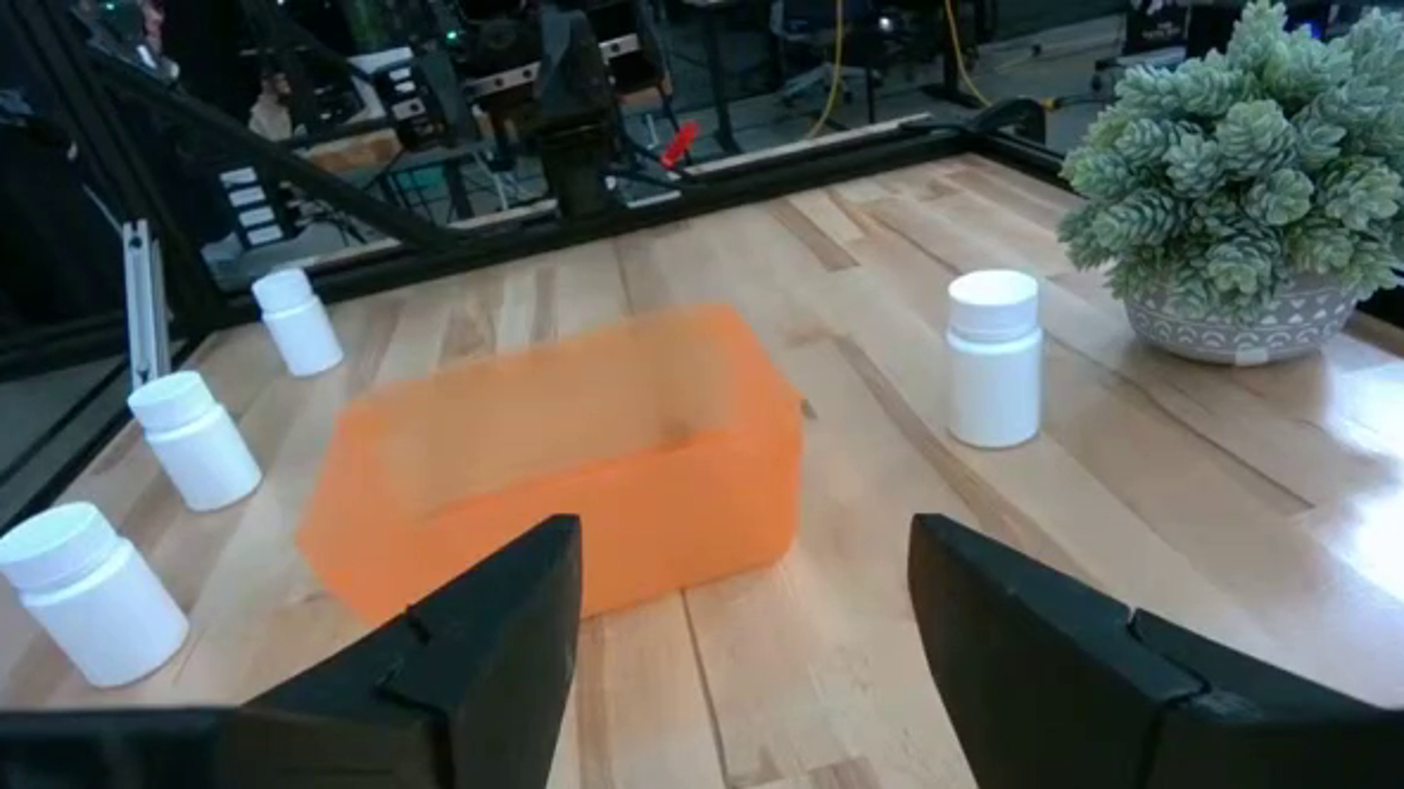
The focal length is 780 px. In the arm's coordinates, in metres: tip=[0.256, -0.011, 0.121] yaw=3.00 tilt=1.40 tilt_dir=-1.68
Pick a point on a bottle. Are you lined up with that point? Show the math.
Bottle: at (93, 595)
Spot straight below the gripper: below the image
Gap right in the image: about -0.271 m
Gap up in the image: about 0.143 m
Image right, in the arm's axes = (cos(yaw), sin(yaw)) = (cos(3.00), sin(3.00)) = (-0.990, 0.141)
Image up, in the arm's axes = (-sin(yaw), cos(yaw)) = (-0.141, -0.990)
Move = gap right * image right + gap up * image up = -0.271 * (-0.990, 0.141) + 0.143 * (-0.141, -0.990) = (0.248, -0.180) m
New position = tip + move = (0.256, -0.011) + (0.248, -0.180) = (0.504, -0.191) m
Length of the move = sqrt(0.248^2 + (-0.180)^2) = 0.306 m
Lined up (within 0.02 m)? 0.306 >= 0.02, so no
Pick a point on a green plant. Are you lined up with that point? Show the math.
Green plant: at (1260, 165)
Spot straight below the gripper: below the image
Gap right in the image: about 0.206 m
Gap up in the image: about 0.217 m
Image right, in the arm's axes = (cos(yaw), sin(yaw)) = (cos(3.00), sin(3.00)) = (-0.990, 0.141)
Image up, in the arm's axes = (-sin(yaw), cos(yaw)) = (-0.141, -0.990)
Move = gap right * image right + gap up * image up = 0.206 * (-0.990, 0.141) + 0.217 * (-0.141, -0.990) = (-0.235, -0.186) m
New position = tip + move = (0.256, -0.011) + (-0.235, -0.186) = (0.021, -0.197) m
Length of the move = sqrt((-0.235)^2 + (-0.186)^2) = 0.300 m
Lined up (within 0.02 m)? 0.300 >= 0.02, so no
